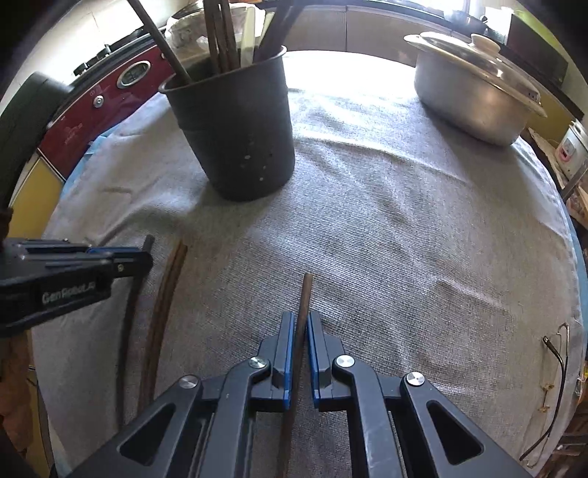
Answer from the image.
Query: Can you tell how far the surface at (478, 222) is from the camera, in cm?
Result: About 14.6 centimetres.
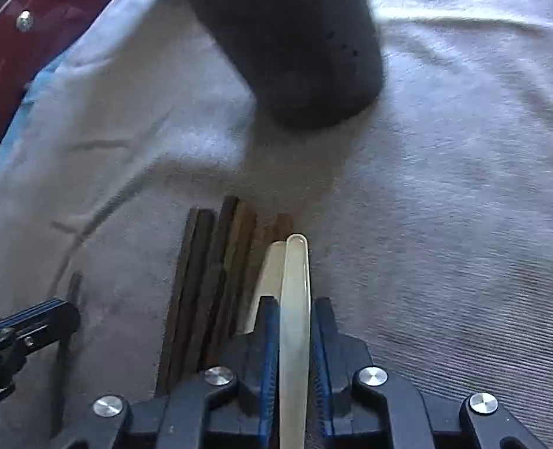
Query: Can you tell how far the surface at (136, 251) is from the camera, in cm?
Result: About 19.5 centimetres.
